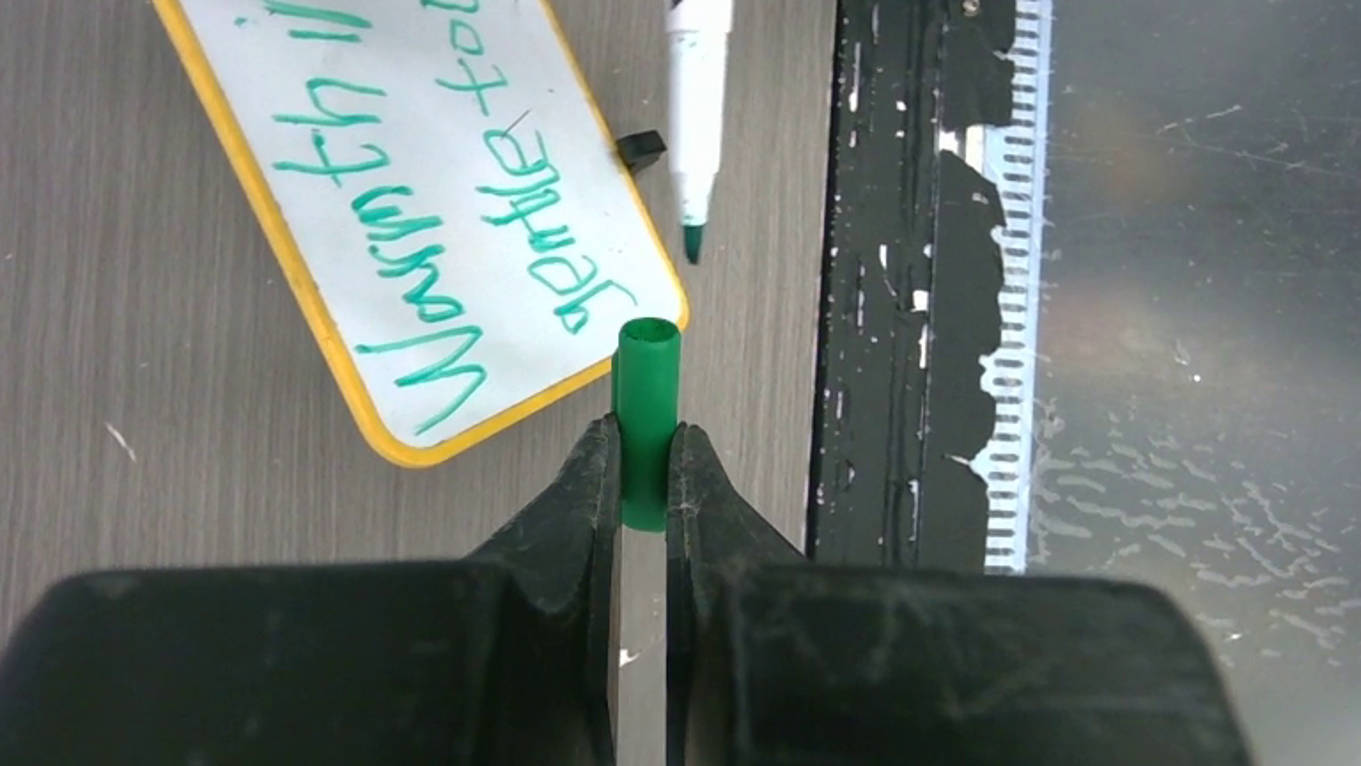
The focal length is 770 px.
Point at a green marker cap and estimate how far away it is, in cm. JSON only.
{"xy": [645, 360], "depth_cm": 13.2}
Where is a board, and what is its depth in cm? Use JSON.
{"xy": [364, 29], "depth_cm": 29.5}
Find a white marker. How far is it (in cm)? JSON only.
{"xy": [699, 23], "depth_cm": 11.2}
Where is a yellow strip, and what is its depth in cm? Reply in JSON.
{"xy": [417, 458], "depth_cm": 24.7}
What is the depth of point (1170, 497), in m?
0.456
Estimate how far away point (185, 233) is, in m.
0.408
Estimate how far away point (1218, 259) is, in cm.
46.2
